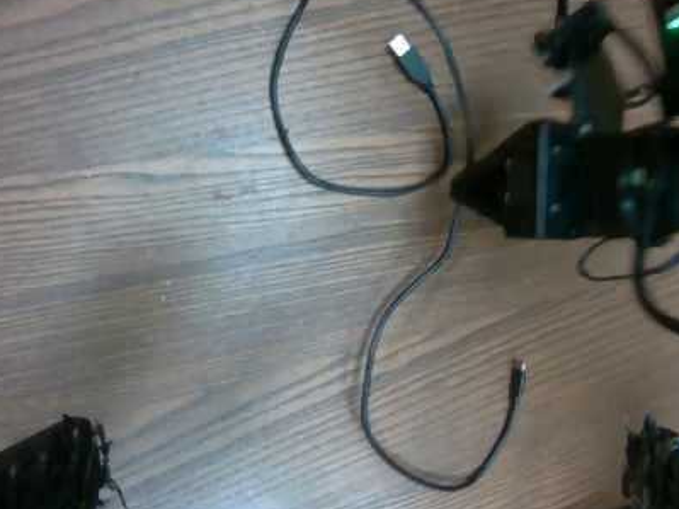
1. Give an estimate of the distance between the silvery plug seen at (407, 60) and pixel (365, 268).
16.6 cm.
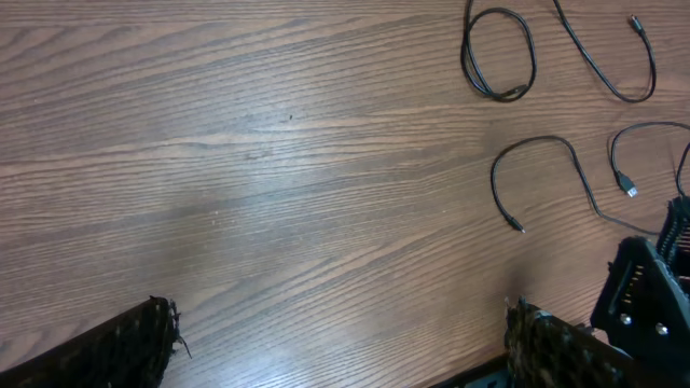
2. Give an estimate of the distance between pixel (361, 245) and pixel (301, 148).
14.0 cm.
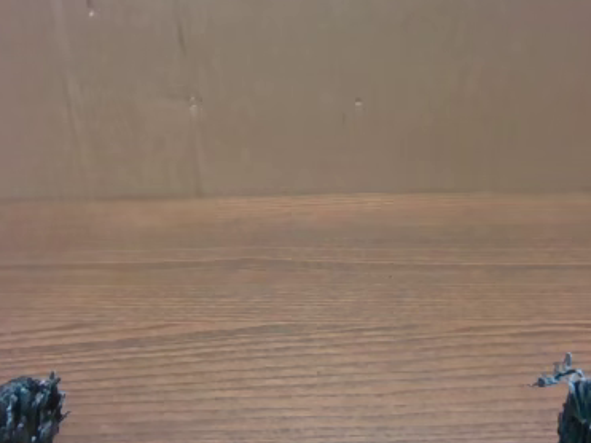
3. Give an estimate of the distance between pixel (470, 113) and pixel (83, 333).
45.6 cm.
